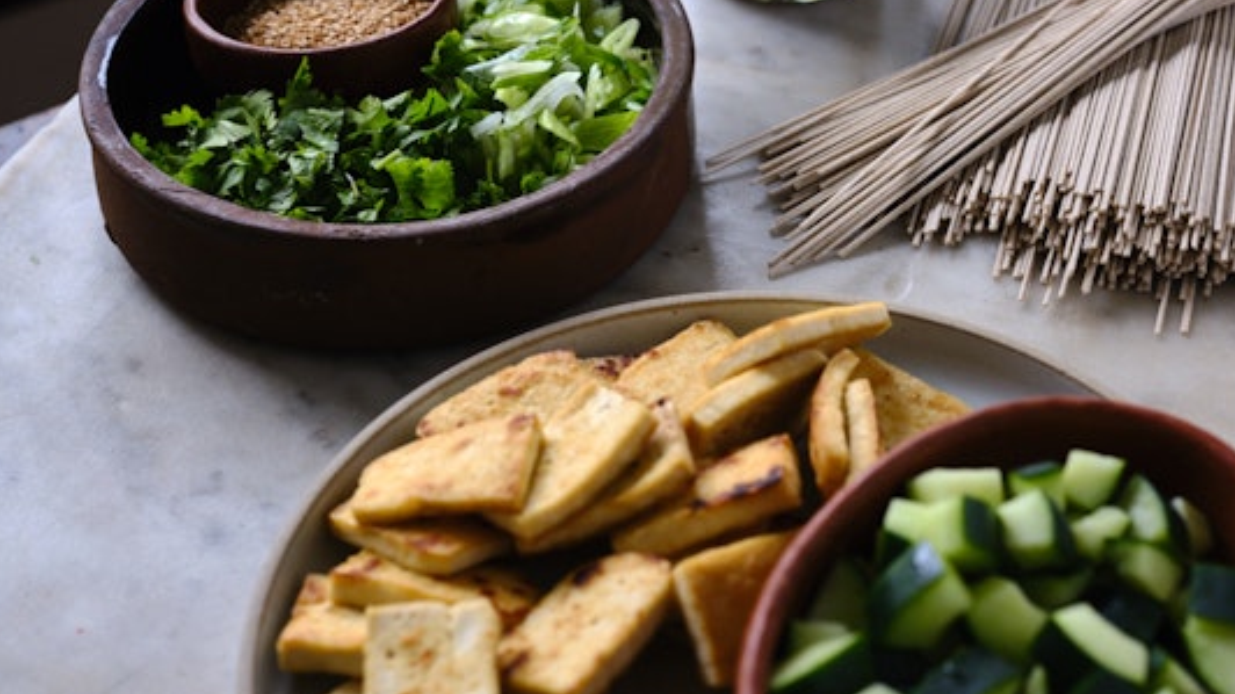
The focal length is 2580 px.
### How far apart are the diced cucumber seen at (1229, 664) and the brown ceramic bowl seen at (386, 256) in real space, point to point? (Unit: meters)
Somewhere around 0.279m.

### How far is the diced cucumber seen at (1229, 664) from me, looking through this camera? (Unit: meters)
Estimated at 0.617m.

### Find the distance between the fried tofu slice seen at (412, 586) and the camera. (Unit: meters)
The camera is 0.674m from the fried tofu slice seen at (412, 586).

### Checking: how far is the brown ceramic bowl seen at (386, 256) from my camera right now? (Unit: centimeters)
The brown ceramic bowl seen at (386, 256) sits about 76.4cm away.

